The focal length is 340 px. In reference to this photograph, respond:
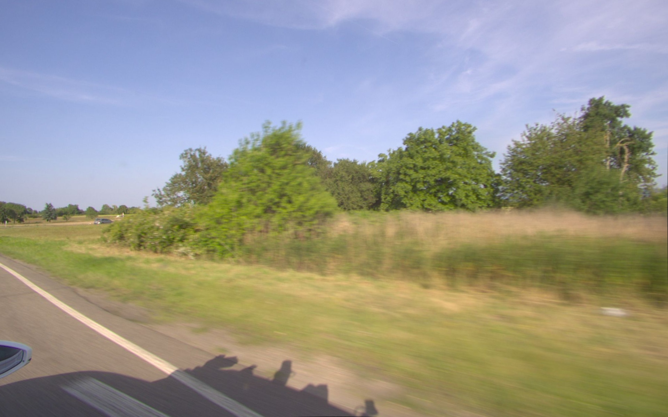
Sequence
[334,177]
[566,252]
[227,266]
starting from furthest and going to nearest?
1. [334,177]
2. [227,266]
3. [566,252]

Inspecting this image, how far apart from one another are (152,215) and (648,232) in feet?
57.8

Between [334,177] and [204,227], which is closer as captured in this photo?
[204,227]

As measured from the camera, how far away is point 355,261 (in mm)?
8841

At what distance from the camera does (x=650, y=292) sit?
5449mm

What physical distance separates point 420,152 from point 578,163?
567 inches

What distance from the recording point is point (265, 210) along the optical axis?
40.4ft

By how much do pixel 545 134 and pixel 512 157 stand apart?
11.1ft

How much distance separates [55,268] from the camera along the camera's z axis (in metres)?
9.84

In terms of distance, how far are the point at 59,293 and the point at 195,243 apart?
20.8ft

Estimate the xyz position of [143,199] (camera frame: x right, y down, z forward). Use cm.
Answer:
(-921, -72, 1651)

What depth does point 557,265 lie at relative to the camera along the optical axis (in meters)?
6.07

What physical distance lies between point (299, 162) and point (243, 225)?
356 centimetres

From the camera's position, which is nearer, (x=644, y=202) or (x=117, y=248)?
(x=117, y=248)

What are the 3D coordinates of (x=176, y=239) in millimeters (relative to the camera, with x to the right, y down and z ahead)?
(-6367, 953, 13806)

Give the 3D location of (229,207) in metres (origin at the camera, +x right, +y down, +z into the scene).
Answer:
(-3.55, -0.25, 11.53)

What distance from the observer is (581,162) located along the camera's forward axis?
96.8 ft

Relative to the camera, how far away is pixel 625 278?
17.7 ft

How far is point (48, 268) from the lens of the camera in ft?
33.7

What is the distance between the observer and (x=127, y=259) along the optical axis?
11166mm

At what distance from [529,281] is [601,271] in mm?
1118

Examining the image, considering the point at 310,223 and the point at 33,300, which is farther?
the point at 310,223

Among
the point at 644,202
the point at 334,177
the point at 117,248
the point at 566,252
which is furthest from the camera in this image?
the point at 334,177
